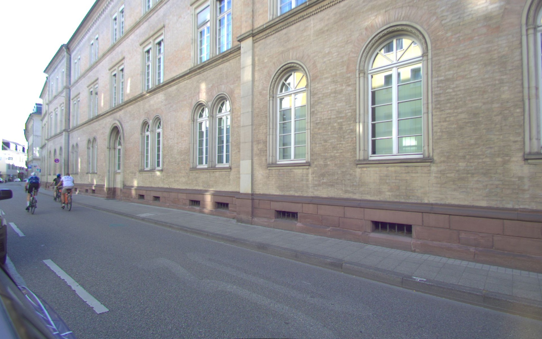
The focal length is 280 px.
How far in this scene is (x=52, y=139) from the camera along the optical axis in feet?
105

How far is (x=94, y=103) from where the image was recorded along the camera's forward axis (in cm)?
2241

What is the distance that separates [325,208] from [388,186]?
63.0 inches

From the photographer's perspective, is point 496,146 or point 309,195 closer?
point 496,146

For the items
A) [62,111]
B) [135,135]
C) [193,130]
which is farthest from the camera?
[62,111]

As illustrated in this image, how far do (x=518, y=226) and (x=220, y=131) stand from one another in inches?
367

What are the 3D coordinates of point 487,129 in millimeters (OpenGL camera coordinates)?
(3818, 650, -4860)

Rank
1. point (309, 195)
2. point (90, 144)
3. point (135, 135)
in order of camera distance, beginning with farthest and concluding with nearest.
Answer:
point (90, 144) > point (135, 135) > point (309, 195)

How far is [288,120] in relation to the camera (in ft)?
27.2

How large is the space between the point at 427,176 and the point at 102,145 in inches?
835

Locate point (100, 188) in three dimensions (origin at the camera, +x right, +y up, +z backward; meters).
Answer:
(-11.98, -1.39, -20.26)

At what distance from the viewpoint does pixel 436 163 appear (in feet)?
17.7

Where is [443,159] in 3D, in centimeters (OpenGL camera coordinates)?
(333, 16, -530)

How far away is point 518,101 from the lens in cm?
455

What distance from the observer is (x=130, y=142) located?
16.8 meters

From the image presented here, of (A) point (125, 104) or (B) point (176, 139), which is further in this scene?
(A) point (125, 104)

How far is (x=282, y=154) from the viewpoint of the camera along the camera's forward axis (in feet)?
28.4

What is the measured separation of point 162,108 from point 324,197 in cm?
1017

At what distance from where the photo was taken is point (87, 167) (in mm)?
23186

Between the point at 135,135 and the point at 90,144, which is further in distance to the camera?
the point at 90,144

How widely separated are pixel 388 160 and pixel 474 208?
5.53 feet

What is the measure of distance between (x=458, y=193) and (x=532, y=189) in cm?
99

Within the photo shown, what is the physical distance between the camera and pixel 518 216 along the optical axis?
14.7 ft
